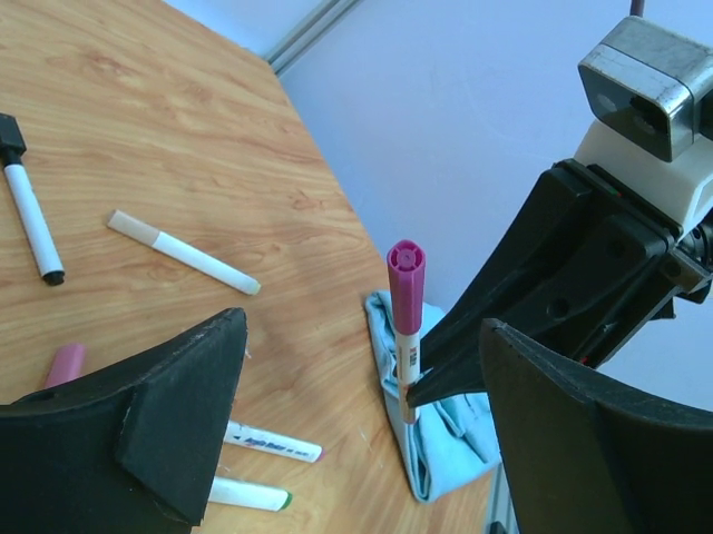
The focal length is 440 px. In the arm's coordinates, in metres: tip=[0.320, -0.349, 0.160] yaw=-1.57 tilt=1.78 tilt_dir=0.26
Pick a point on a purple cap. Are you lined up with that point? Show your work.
Purple cap: at (404, 258)
Spot straight below the gripper: (361, 325)
Gap right in the image ≈ -0.010 m, ignoring height (the point only appears right of the landing spot because of the viewpoint)
Gap up in the image ≈ 0.003 m
Image right, in the arm's axes = (cos(yaw), sin(yaw)) = (cos(-1.57), sin(-1.57)) = (0.001, -1.000)
Image up, in the arm's axes = (-sin(yaw), cos(yaw)) = (1.000, 0.001)
Move = gap right × image right + gap up × image up = -0.010 × (0.001, -1.000) + 0.003 × (1.000, 0.001) = (0.003, 0.010) m
Target = tip + move = (0.320, -0.349) + (0.003, 0.010) = (0.323, -0.339) m
Distance to move = √(0.003² + 0.010²) = 0.010 m
Lined up (within 0.02 m)? 0.010 < 0.02, so yes
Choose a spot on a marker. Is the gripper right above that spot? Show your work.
Marker: at (123, 223)
Spot straight below the gripper: (361, 325)
Gap right in the image ≈ -0.080 m
Gap up in the image ≈ 0.130 m
Image right, in the arm's axes = (cos(yaw), sin(yaw)) = (cos(-1.57), sin(-1.57)) = (0.001, -1.000)
Image up, in the arm's axes = (-sin(yaw), cos(yaw)) = (1.000, 0.001)
Move = gap right × image right + gap up × image up = -0.080 × (0.001, -1.000) + 0.130 × (1.000, 0.001) = (0.130, 0.080) m
Target = tip + move = (0.320, -0.349) + (0.130, 0.080) = (0.450, -0.269) m
Distance to move = √(0.130² + 0.080²) = 0.153 m
Lined up (within 0.02 m)? 0.153 ≥ 0.02, so no
